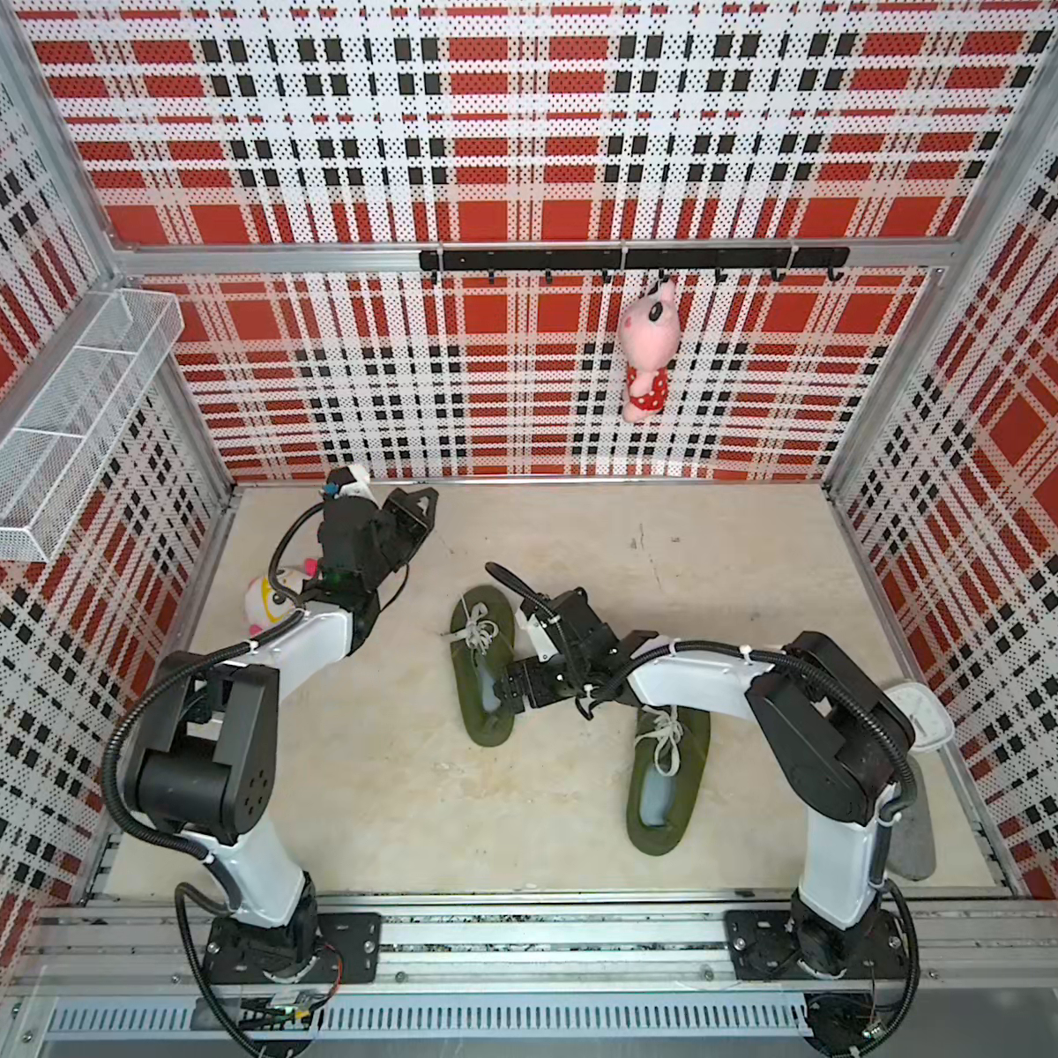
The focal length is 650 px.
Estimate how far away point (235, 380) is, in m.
1.10
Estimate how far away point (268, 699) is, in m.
0.50
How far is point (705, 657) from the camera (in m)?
0.61
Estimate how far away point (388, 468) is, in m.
1.27
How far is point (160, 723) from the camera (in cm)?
49.1
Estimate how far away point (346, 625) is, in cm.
68.0
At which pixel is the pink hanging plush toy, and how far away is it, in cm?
(649, 317), 91.8 cm
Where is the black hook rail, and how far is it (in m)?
(718, 262), 0.916 m
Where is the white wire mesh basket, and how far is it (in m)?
(16, 510), 0.693 m
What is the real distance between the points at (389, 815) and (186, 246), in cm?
83.4
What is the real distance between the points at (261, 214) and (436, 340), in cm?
30.2
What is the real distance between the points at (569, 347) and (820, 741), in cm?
75.4
